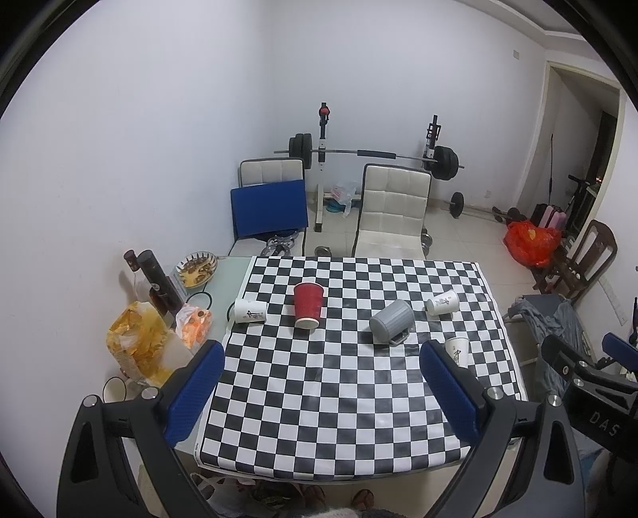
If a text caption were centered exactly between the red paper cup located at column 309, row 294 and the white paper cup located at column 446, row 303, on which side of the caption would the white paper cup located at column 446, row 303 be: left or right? right
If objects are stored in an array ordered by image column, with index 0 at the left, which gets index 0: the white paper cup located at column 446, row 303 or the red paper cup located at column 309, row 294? the red paper cup
